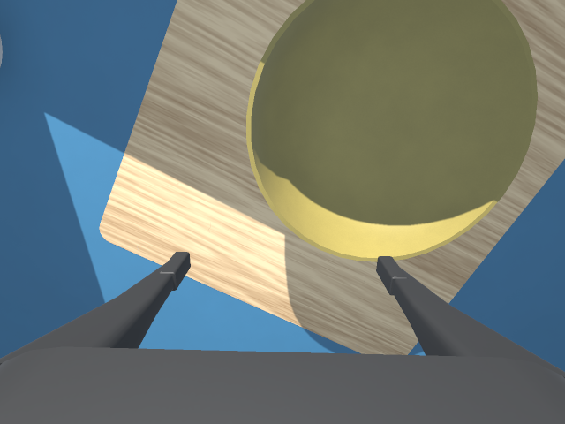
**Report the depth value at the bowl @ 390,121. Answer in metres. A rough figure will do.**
Approximately 0.24 metres.

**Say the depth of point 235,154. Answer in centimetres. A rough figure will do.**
The depth is 25 centimetres.

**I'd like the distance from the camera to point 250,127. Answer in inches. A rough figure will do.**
Close to 7 inches.

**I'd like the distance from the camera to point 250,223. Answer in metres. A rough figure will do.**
0.27 metres.

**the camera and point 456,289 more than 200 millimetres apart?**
Yes

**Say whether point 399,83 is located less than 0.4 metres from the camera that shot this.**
Yes

